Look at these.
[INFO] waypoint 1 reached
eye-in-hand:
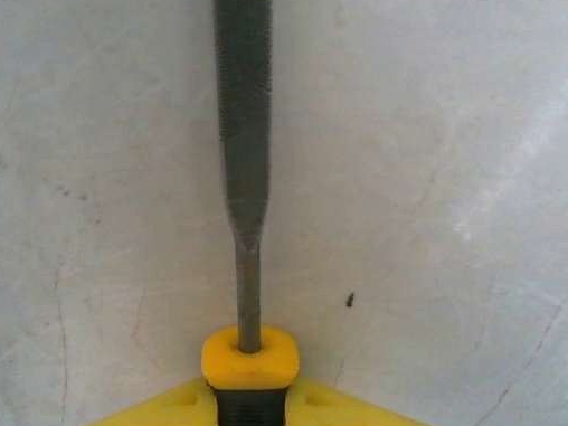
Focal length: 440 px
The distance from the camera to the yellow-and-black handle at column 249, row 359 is eight centimetres.
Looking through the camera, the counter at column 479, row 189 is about seven centimetres away.
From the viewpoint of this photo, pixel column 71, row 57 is six centimetres away.
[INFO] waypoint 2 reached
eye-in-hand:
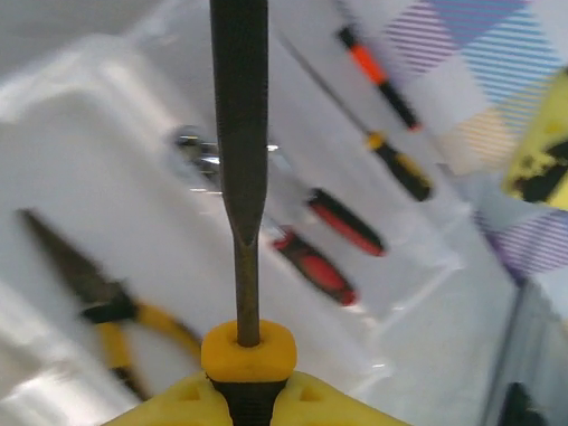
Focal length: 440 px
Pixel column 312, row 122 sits twenty-eight centimetres from the camera.
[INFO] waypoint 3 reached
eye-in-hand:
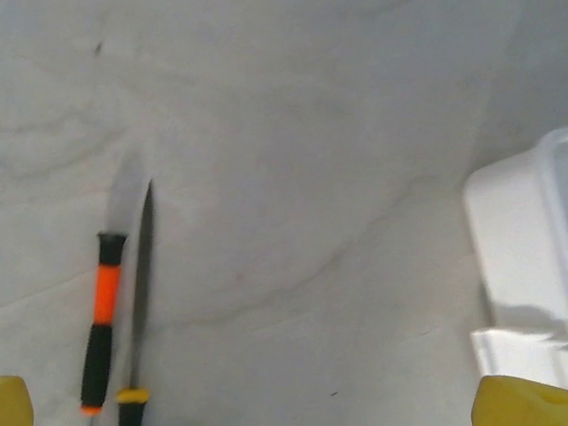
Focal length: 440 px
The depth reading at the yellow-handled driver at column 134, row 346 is twenty-three centimetres.
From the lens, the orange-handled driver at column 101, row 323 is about twenty-two centimetres away.
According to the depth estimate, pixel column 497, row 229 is twenty-nine centimetres from the camera.
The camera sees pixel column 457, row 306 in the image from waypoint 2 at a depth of fifty-three centimetres.
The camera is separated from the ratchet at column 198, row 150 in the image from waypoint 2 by twenty-three centimetres.
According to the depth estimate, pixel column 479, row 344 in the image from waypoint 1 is nine centimetres from the camera.
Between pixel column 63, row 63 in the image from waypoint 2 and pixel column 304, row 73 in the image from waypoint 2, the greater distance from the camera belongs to pixel column 304, row 73 in the image from waypoint 2.
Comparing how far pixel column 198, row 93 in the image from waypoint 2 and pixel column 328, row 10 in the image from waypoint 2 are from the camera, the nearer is pixel column 198, row 93 in the image from waypoint 2.
